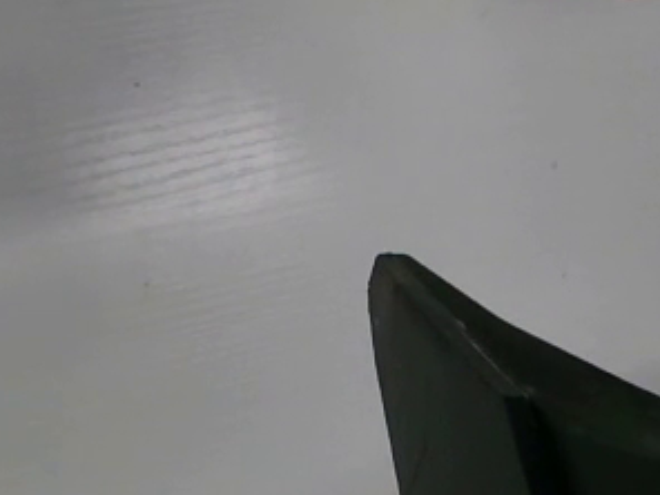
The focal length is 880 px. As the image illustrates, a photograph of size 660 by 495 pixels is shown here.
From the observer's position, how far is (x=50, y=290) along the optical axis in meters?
0.274

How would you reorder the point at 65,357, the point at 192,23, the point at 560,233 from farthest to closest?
1. the point at 560,233
2. the point at 65,357
3. the point at 192,23

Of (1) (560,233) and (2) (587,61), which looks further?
(1) (560,233)

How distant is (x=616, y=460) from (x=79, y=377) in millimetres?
255

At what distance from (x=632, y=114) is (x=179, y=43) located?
223 mm

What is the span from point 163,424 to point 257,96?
128 millimetres

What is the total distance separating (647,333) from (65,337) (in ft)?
1.055

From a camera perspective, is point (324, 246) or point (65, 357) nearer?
point (65, 357)

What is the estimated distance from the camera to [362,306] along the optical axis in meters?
0.357

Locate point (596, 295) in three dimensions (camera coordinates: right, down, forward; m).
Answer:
(0.126, 0.022, 0.444)

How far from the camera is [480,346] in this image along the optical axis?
0.102m

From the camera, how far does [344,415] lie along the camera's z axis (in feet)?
1.250

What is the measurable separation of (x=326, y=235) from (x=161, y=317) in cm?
6.9

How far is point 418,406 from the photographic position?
0.120m

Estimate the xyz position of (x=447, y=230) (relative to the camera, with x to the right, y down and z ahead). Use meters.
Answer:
(0.046, -0.007, 0.364)

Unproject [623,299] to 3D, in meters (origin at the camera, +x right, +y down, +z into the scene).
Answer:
(0.143, 0.025, 0.460)

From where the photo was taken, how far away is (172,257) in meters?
0.295

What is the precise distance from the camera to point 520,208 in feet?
1.261

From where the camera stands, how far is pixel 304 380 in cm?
35.7

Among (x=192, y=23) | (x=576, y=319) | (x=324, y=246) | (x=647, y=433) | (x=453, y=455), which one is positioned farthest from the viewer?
(x=576, y=319)

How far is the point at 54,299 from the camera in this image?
27.6 centimetres

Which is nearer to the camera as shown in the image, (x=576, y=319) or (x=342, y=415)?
(x=342, y=415)

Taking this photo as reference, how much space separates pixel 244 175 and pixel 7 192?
0.081 m
